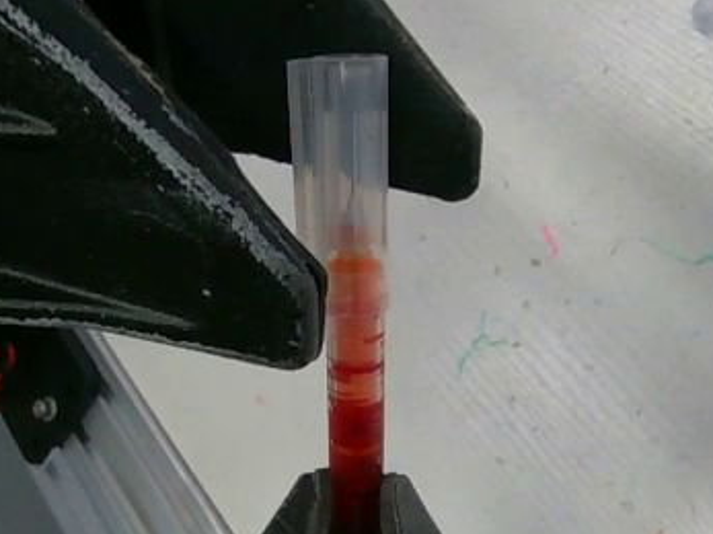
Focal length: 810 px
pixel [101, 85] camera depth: 0.082 m
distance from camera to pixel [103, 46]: 0.084 m
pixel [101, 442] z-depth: 0.421 m
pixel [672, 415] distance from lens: 0.269 m
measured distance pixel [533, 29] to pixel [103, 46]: 0.263 m
